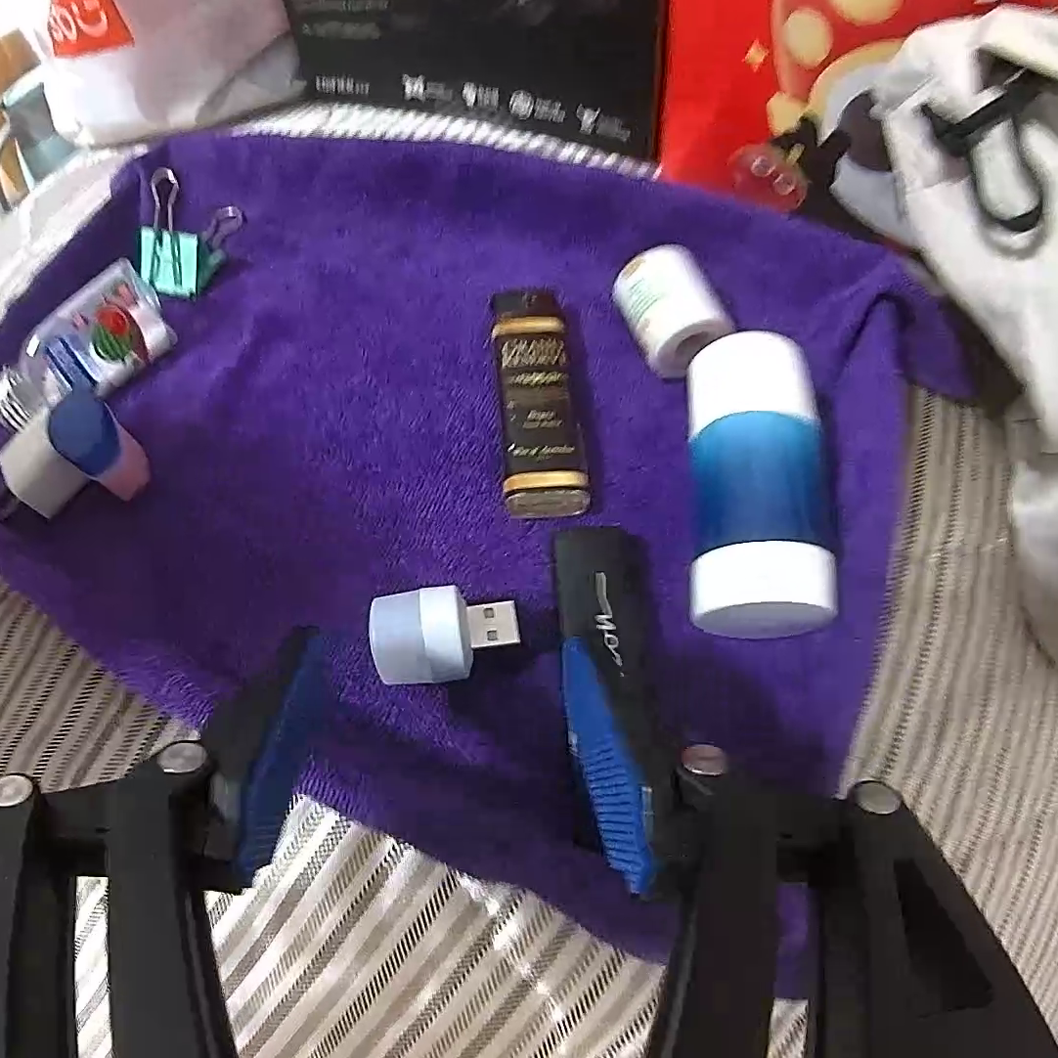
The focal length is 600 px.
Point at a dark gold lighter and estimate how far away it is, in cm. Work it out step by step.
Pixel: (541, 402)
Opposite edges: (499, 407), (572, 401)
Size in pixels = sqrt((572 - 499)^2 + (407 - 401)^2) = 73 px
True size ≈ 2.1 cm
Distance from the camera = focal length * true size / size in pixels = 600 * 2.1 / 73 = 17.3 cm
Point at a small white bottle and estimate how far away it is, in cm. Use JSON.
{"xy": [663, 299], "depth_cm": 16.4}
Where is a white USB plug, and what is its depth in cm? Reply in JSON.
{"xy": [433, 632], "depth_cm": 13.4}
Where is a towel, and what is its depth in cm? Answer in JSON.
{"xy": [335, 412], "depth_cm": 19.2}
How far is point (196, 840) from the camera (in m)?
0.062
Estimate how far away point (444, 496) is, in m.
0.173
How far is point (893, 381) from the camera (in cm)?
13.4
